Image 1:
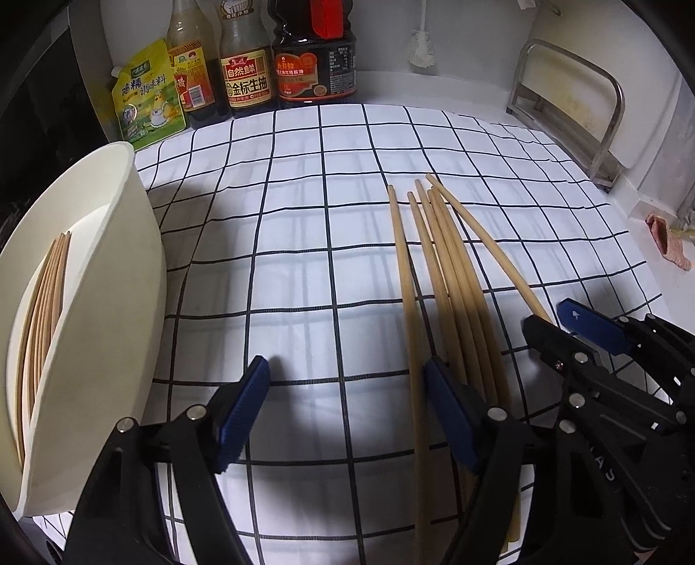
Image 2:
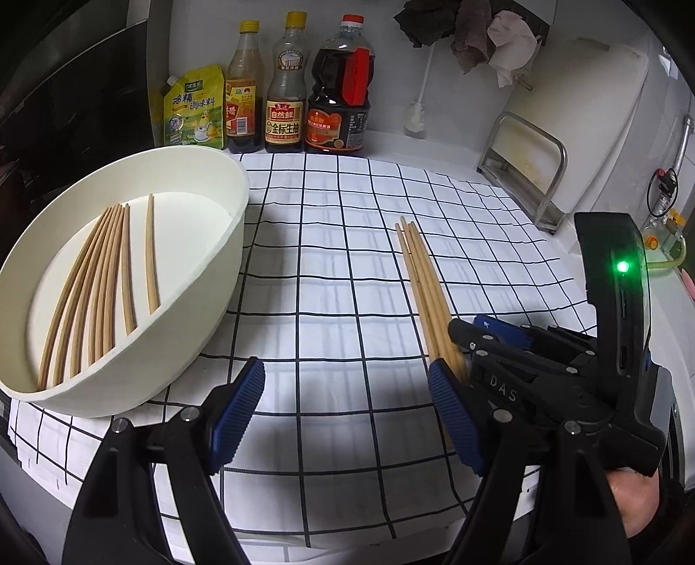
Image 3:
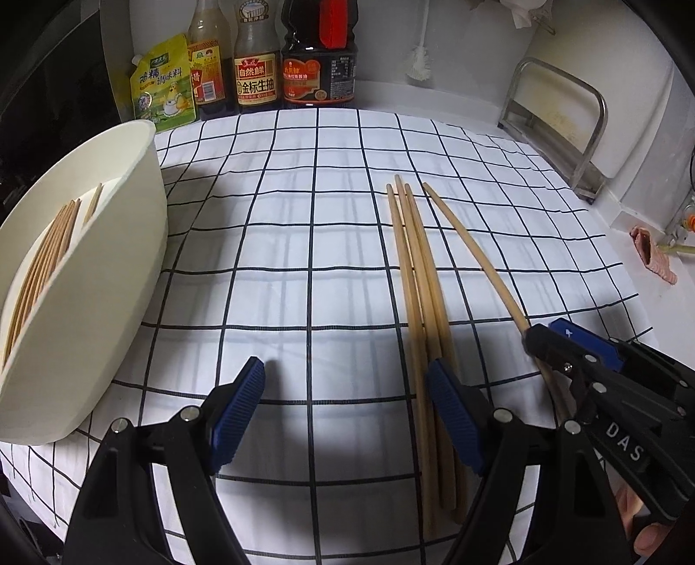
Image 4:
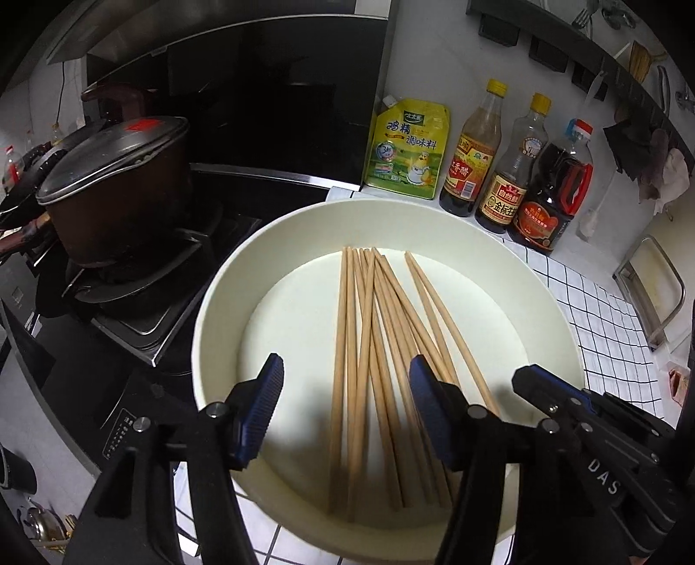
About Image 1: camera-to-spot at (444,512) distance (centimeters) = 8.5
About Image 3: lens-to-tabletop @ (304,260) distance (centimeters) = 16.3
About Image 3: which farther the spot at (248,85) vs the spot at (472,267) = spot at (248,85)
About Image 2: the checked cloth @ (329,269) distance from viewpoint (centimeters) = 24.2
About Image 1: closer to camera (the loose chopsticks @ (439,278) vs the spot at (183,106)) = loose chopsticks @ (439,278)
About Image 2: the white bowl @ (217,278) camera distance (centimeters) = 13.7
